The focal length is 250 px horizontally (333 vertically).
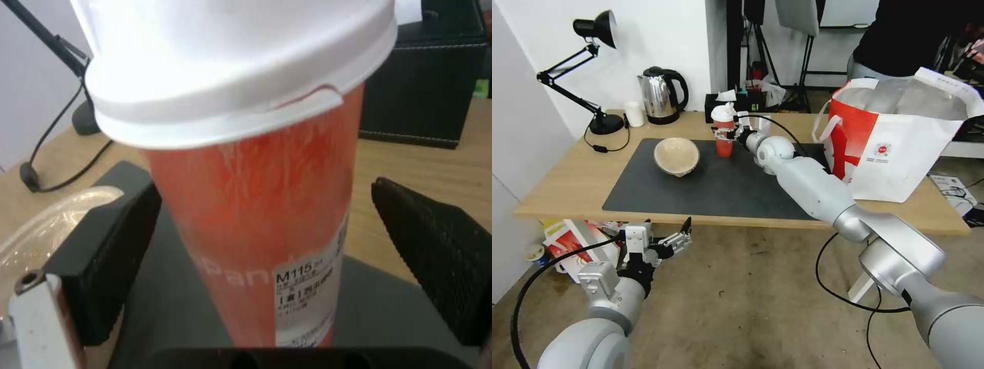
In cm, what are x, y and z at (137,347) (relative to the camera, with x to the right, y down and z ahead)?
(-9.0, 10.0, 20.1)

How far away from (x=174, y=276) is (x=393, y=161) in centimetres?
24.8

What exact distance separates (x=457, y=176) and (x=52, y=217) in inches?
15.22

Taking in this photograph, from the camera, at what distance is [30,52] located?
737mm

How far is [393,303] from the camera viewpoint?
0.179 metres

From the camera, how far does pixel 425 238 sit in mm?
88

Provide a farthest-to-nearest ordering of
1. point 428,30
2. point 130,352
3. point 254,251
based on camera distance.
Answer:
point 428,30 > point 130,352 > point 254,251

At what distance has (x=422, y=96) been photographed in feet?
0.852

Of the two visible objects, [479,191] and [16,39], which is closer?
[479,191]

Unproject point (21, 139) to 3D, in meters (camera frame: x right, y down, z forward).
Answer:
(-0.715, -0.108, 0.773)

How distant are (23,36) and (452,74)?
3.313ft

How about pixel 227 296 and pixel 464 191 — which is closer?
pixel 227 296

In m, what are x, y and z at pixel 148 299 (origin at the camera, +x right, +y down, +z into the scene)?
(-0.090, 0.079, 0.226)

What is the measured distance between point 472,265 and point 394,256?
14.4 cm

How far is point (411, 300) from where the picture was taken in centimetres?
17.7

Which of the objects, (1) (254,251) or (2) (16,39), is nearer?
(1) (254,251)

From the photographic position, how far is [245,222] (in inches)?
2.90

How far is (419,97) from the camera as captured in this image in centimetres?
26.1

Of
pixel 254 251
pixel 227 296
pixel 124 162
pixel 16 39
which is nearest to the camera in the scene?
pixel 254 251

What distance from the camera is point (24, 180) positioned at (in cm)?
39.4

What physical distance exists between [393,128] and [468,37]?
0.291 ft

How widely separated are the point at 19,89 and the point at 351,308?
0.990 metres

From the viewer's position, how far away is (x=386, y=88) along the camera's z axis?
27.2 cm
